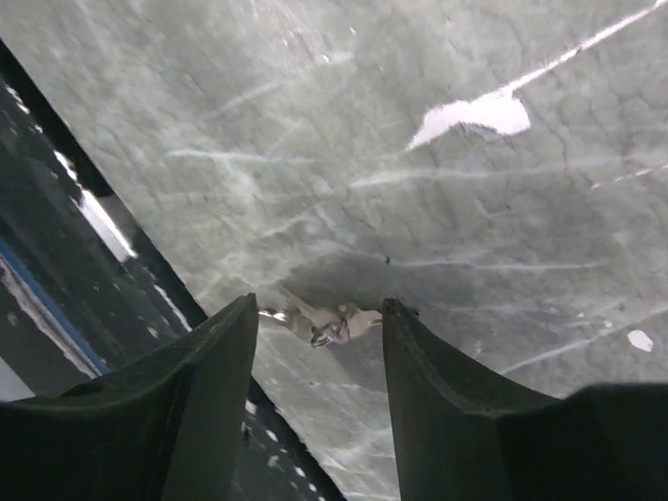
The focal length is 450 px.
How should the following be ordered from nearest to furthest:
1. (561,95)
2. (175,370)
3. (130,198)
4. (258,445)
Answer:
(175,370)
(561,95)
(130,198)
(258,445)

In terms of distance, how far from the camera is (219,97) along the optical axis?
14.1 centimetres

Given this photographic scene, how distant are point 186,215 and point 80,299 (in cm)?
7.5

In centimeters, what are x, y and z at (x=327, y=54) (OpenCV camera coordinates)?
(-0.2, -5.5, 12.6)

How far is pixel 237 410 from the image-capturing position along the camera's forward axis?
119mm

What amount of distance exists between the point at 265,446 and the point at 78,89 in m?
0.161

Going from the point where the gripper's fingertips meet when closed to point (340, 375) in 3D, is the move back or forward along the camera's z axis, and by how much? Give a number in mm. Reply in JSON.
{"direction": "forward", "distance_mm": 24}

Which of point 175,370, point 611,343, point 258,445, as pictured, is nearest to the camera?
point 175,370

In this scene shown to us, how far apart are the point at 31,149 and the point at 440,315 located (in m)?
0.163

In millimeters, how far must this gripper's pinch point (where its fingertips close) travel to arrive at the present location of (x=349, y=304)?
14

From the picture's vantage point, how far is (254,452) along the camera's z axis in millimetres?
207

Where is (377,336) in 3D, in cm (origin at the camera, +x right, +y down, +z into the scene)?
(1.5, 3.0, 16.1)

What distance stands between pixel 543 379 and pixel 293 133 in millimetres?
114

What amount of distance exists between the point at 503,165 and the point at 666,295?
5.9cm

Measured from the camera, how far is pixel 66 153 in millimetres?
169

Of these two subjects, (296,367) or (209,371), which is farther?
(296,367)

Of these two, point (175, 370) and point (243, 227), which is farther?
point (243, 227)

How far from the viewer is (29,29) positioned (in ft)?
0.495

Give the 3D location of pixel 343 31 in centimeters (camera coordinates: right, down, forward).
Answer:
(0.3, -5.9, 12.2)

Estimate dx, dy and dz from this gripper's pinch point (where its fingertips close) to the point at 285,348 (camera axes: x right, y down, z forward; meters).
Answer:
(-0.013, 0.020, 0.027)

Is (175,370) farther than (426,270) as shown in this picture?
No

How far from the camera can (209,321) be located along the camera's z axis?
0.374 feet

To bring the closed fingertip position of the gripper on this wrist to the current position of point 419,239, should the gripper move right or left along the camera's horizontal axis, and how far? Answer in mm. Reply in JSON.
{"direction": "right", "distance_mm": 32}

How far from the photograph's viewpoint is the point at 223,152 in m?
0.149

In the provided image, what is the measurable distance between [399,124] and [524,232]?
48mm

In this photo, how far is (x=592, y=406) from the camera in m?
0.033

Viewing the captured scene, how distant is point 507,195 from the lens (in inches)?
5.03
